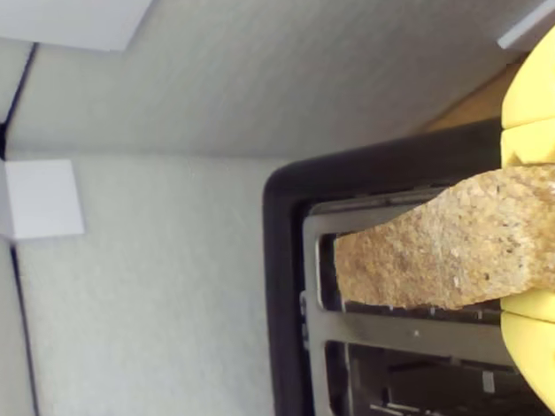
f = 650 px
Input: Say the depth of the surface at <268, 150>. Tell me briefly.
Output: 72.2 cm or so.
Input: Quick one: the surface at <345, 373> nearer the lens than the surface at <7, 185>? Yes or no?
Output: Yes
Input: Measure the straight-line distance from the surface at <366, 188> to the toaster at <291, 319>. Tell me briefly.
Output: Approximately 11.8 cm.
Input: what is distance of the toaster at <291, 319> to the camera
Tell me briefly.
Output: Around 50.5 cm.
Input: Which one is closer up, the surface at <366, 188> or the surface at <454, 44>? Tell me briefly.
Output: Pretty sure it's the surface at <366, 188>.
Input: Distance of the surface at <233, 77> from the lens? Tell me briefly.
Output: Depth: 57.5 cm.
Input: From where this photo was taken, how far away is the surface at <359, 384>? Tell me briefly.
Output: Roughly 49.2 cm.
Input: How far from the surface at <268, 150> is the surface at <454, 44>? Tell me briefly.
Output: 20.4 cm
